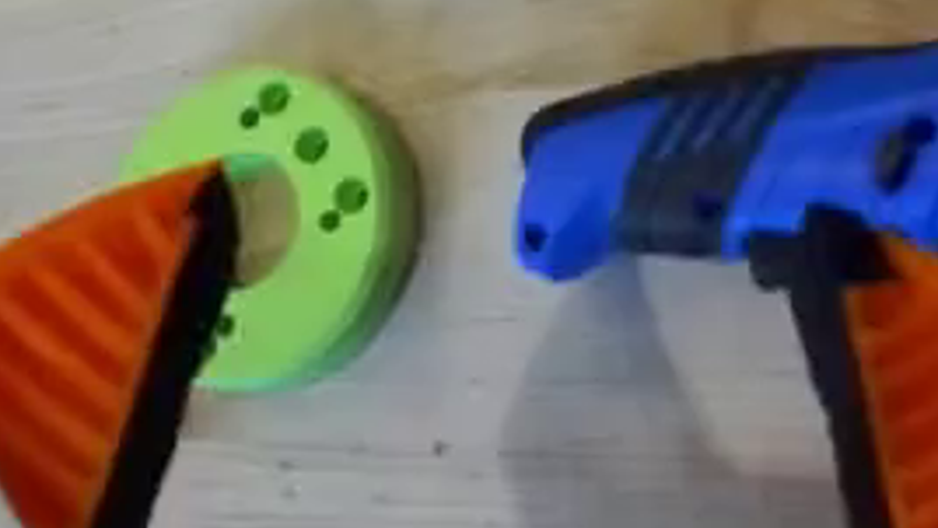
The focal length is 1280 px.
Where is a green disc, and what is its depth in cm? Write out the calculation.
Position in the image: (271, 120)
Edges: (232, 75), (340, 364)
Span in the image = √((340 − 232)² + (364 − 75)²) = 309 px
Physical span ≈ 8.6 cm
Distance from the camera = focal length × physical span ÷ span in the image = 1280 × 8.6 ÷ 309 = 35.6 cm
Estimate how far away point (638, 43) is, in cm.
33.3
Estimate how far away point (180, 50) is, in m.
0.388
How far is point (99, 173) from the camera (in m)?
0.388
